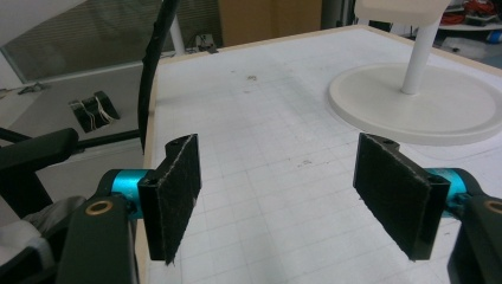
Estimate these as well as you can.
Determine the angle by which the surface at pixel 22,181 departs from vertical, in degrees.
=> About 2 degrees
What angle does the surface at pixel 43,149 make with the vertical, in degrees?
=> About 82 degrees
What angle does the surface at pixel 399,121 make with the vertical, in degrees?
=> About 89 degrees
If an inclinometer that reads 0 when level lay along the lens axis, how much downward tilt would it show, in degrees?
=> About 37 degrees
